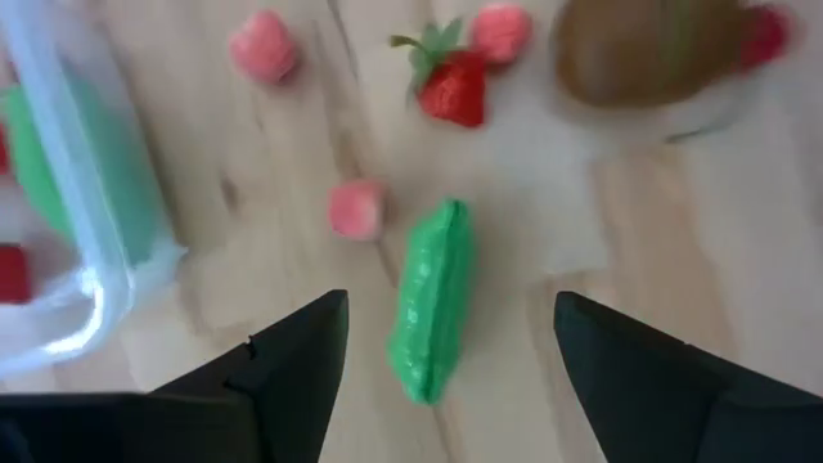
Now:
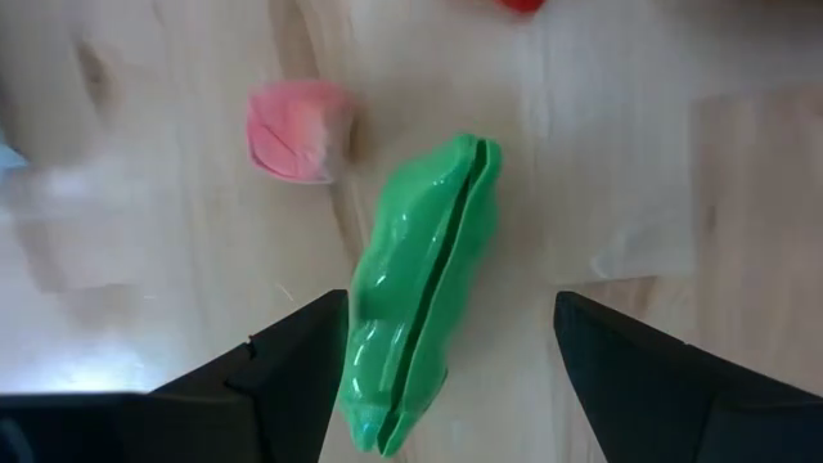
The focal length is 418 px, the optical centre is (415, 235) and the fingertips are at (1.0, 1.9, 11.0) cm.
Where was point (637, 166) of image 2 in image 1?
[559, 206]
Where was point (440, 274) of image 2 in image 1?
[450, 279]
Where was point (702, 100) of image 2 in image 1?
[590, 166]
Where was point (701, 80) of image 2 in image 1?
[585, 154]
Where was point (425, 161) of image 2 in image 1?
[429, 218]
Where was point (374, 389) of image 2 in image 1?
[419, 355]
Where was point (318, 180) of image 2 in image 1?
[371, 237]
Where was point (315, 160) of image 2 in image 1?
[369, 225]
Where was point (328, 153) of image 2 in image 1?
[376, 221]
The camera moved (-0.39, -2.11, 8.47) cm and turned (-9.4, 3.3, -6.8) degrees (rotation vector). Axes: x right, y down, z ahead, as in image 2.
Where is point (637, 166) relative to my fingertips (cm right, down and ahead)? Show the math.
Same point in image 1: (559, 206)
Lens distortion: small
With the camera's turn undone = (559, 206) rotated by (9.4, -3.3, 6.8) degrees = (542, 153)
Shift in x = 542 - 637 = -95 px
Pixels from centre = 542 - 415 = 127 px
Depth = (focal length * move right - pixels from centre * move ahead) / shift = (418 * (-0.39) - 127 * 8.47) / (-95) = (-163.02 - 1075.69) / (-95) = -1238.71 / (-95) = 13.0 cm
Right of the camera = (x - centre x) * depth / focal length = (637 - 415) * 13.0 / 418 = 6.9 cm
Down from the camera = (y - centre y) * depth / focal length = (166 - 235) * 13.0 / 418 = -2.1 cm
From the fingertips = (right, down, depth) - fingertips = (6.9, -2.1, 13.0) - (1.0, 1.9, 11.0) = (5.9, -4.0, 2.0) cm
Between the fingers? no
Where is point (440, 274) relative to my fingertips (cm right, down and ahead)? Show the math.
Same point in image 1: (450, 279)
Lens distortion: small
With the camera's turn undone = (450, 279) rotated by (9.4, -3.3, 6.8) degrees = (424, 213)
Shift in y = 213 - 274 = -61 px
Pixels from centre = 213 - 235 = -22 px
Depth = (focal length * move down - pixels from centre * move ahead) / shift = (418 * (-2.11) - (-22) * 8.47) / (-61) = (-881.98 - (-186.34)) / (-61) = -695.64 / (-61) = 11.4 cm
Right of the camera = (x - centre x) * depth / focal length = (440 - 415) * 11.4 / 418 = 0.7 cm
Down from the camera = (y - centre y) * depth / focal length = (274 - 235) * 11.4 / 418 = 1.1 cm
From the fingertips = (right, down, depth) - fingertips = (0.7, 1.1, 11.4) - (1.0, 1.9, 11.0) = (-0.3, -0.8, 0.4) cm
Between the fingers? maybe
